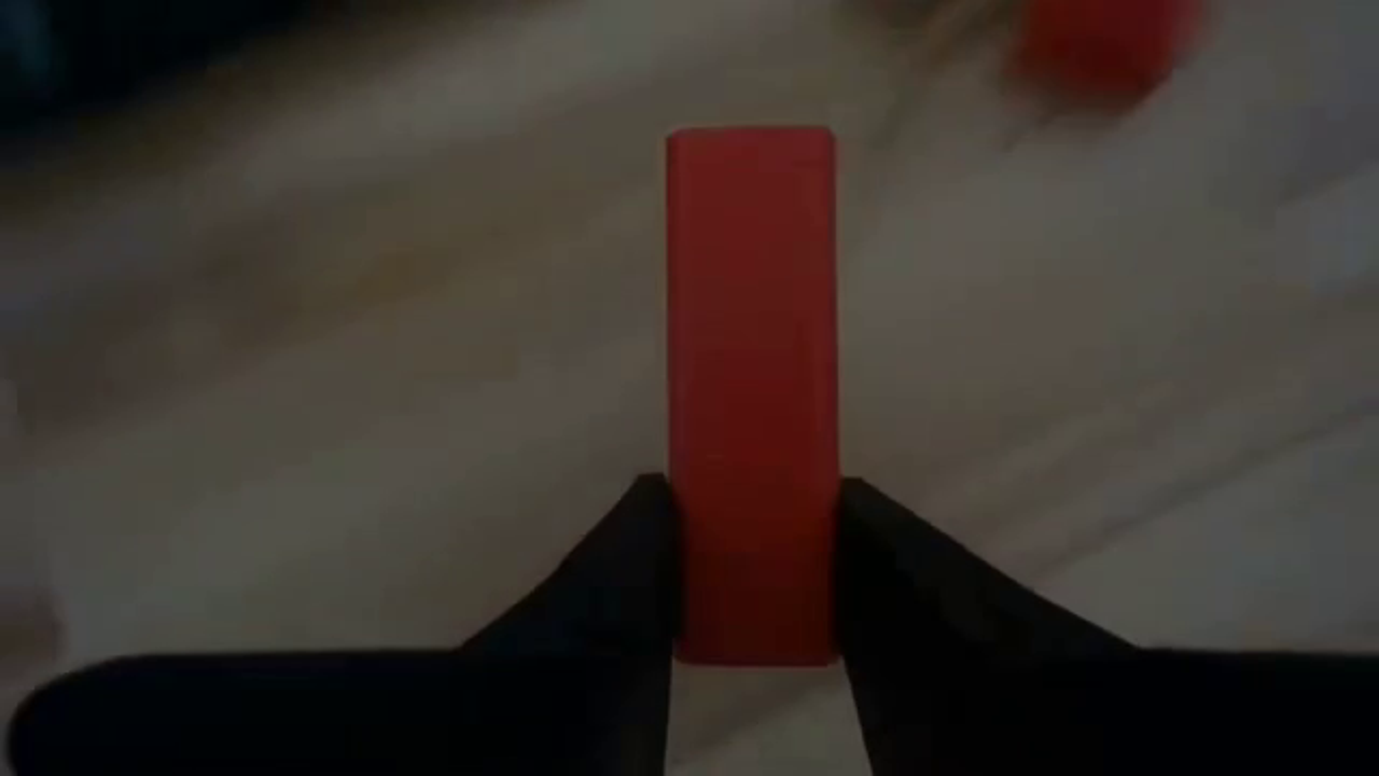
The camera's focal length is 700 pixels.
<question>Do you know how wide the red bar at <748, 192> is? Roughly is fine.</question>
<answer>~2 cm</answer>
<question>Say how far the red bar at <748, 192> is from the red block at <1104, 46>. Roughly is fine.</question>
<answer>~10 cm</answer>
<question>Which is nearer to the camera, would you say: the red bar at <748, 192> or the red block at <1104, 46>?</question>
<answer>The red bar</answer>
<question>What's the real length of the red bar at <748, 192>, longest dimension? Roughly is fine.</question>
<answer>~7 cm</answer>
